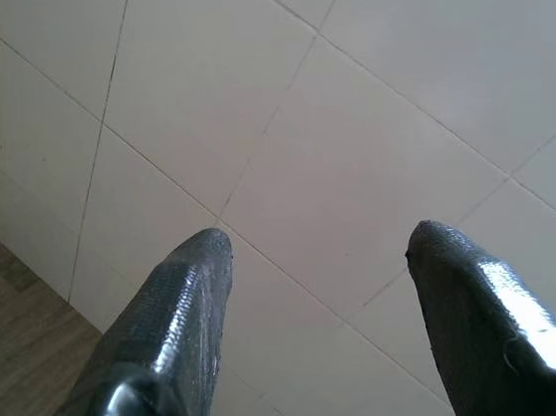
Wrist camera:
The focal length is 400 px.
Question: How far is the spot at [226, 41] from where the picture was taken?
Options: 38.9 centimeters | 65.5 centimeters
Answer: 38.9 centimeters

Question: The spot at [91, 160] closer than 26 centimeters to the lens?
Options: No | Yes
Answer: No

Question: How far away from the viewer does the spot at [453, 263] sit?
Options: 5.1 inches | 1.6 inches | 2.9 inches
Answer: 2.9 inches

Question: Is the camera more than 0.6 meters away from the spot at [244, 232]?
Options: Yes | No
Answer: No

